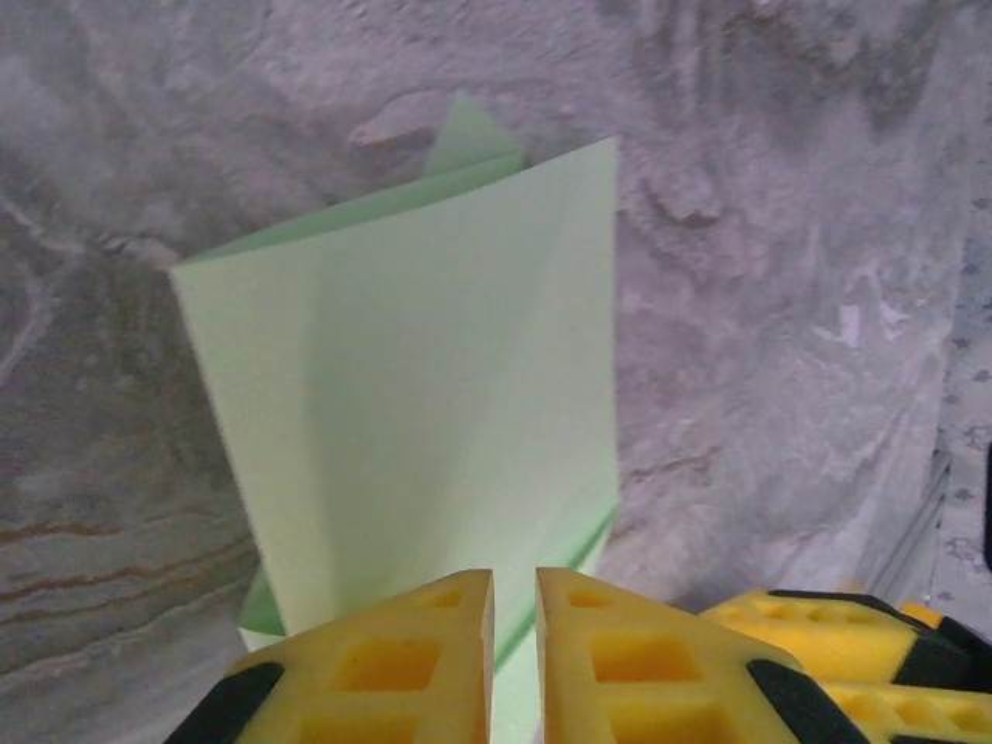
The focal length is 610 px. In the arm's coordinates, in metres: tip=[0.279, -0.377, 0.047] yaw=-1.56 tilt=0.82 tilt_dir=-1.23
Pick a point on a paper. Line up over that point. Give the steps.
Paper: pixel (405, 344)
Going straight down, the gripper lands at: (416, 547)
Error right in the picture ≈ -0.003 m
Error up in the picture ≈ 0.037 m
Picture right, in the arm's axes = (cos(yaw), sin(yaw)) = (cos(-1.56), sin(-1.56)) = (0.011, -1.000)
Picture up, in the arm's axes = (-sin(yaw), cos(yaw)) = (1.000, 0.011)
Move = error right × picture right + error up × picture up = -0.003 × (0.011, -1.000) + 0.037 × (1.000, 0.011) = (0.037, 0.003) m
Target = tip + move = (0.279, -0.377) + (0.037, 0.003) = (0.316, -0.374) m
Distance to move = √(0.037² + 0.003²) = 0.037 m
Lined up to begin with (within 0.02 m)? 0.037 ≥ 0.02, so no
